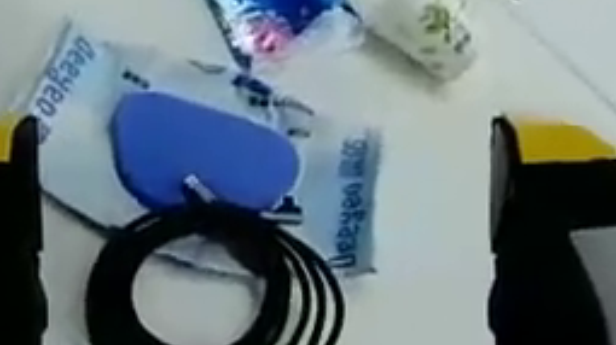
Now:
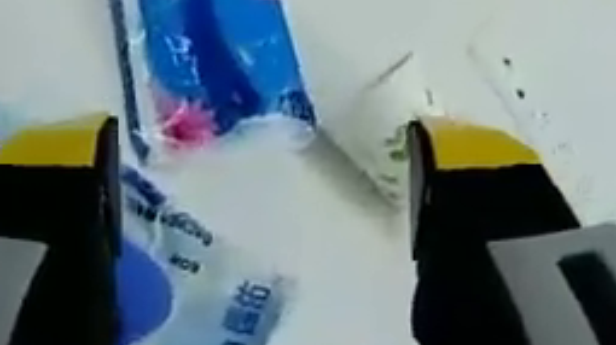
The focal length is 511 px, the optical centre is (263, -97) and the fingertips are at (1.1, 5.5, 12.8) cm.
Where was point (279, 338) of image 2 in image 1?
[383, 173]
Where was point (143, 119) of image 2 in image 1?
[239, 38]
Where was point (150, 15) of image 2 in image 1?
out of view
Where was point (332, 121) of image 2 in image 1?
[374, 20]
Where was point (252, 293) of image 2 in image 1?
[353, 146]
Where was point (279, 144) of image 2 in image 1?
[340, 43]
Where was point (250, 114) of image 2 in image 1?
[313, 26]
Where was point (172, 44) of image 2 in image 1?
out of view
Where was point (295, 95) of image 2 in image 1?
[343, 7]
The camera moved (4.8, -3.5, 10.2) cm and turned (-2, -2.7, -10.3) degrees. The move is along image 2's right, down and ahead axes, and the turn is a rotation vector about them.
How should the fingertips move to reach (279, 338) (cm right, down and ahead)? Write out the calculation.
In image 1: (383, 173)
Lens distortion: too large to triangulate
Estimated depth ≈ 18.2 cm
Right of the camera ≈ 0.8 cm
Down from the camera ≈ 21.4 cm
From the fingertips = (right, down, depth) - fingertips = (0.8, 21.4, 18.2) - (1.1, 5.5, 12.8) = (-0.3, 15.9, 5.4) cm
Between the fingers? no
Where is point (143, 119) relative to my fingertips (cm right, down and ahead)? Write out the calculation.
In image 1: (239, 38)
Lens distortion: too large to triangulate
Estimated depth ≈ 24.8 cm
Right of the camera ≈ -6.3 cm
Down from the camera ≈ 11.5 cm
From the fingertips = (right, down, depth) - fingertips = (-6.3, 11.5, 24.8) - (1.1, 5.5, 12.8) = (-7.4, 6.0, 12.0) cm
Between the fingers? no
